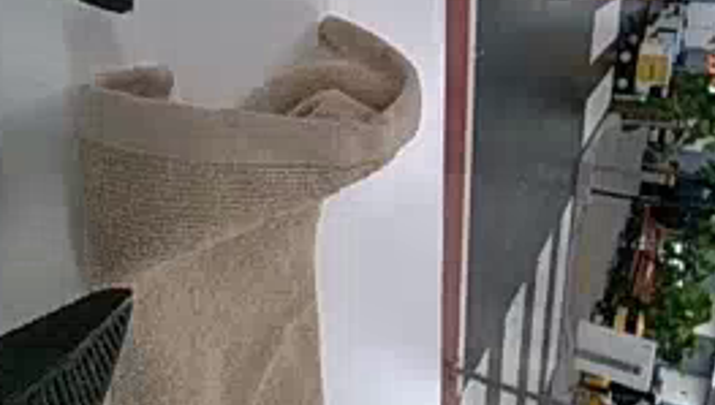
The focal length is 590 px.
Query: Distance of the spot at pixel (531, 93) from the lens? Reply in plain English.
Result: It's roughly 4.17m from the lens.
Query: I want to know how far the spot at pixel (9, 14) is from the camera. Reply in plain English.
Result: Maybe 0.20m.
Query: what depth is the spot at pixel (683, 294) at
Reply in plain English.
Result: The spot at pixel (683, 294) sits about 10.40m away.
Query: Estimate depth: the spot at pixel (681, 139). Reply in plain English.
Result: Maybe 8.00m.
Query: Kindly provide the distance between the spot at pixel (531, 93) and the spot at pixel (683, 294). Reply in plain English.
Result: Approximately 8.03m.
